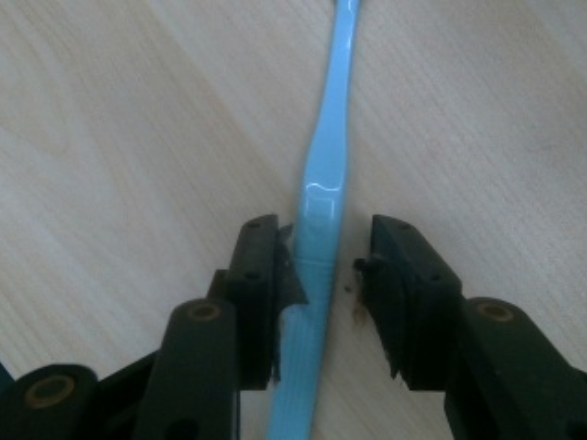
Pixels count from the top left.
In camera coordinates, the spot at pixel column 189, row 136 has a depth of 12 centimeters.
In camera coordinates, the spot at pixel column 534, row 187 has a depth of 11 centimeters.
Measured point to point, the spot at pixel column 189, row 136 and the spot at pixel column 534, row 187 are 10 centimeters apart.
